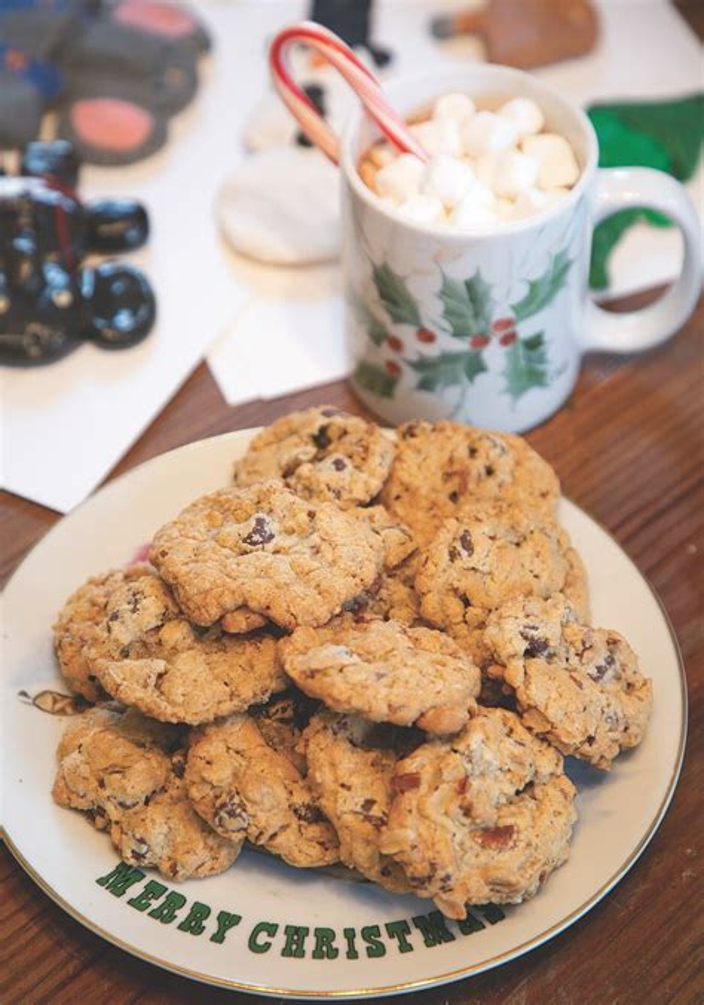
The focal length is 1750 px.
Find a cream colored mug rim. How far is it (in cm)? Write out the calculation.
Pixel: (501, 82)
Edge pixels: (340, 159), (596, 138)
Span in pixels = sqrt((596 - 340)^2 + (159 - 138)^2) = 257 px
Physical span ≈ 8.5 cm
Distance from the camera = focal length * physical span / span in pixels = 1750 * 8.5 / 257 = 57.9 cm
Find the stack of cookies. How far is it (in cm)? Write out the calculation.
Pixel: (352, 670)
Edge pixels: (72, 723), (615, 634)
Span in pixels = sqrt((615 - 72)^2 + (723 - 634)^2) = 550 px
Physical span ≈ 15.4 cm
Distance from the camera = focal length * physical span / span in pixels = 1750 * 15.4 / 550 = 49.0 cm
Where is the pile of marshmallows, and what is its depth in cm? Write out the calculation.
Pixel: (474, 167)
Edge pixels: (363, 178), (574, 155)
Span in pixels = sqrt((574 - 363)^2 + (178 - 155)^2) = 212 px
Physical span ≈ 6.9 cm
Distance from the camera = focal length * physical span / span in pixels = 1750 * 6.9 / 212 = 57.0 cm
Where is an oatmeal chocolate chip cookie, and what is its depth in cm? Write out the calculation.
Pixel: (266, 555)
Edge pixels: (150, 552), (382, 558)
Span in pixels = sqrt((382 - 150)^2 + (558 - 552)^2) = 232 px
Physical span ≈ 6.6 cm
Distance from the camera = focal length * physical span / span in pixels = 1750 * 6.6 / 232 = 49.8 cm
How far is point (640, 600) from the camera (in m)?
0.538
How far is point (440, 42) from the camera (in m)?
0.758
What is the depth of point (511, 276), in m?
0.559
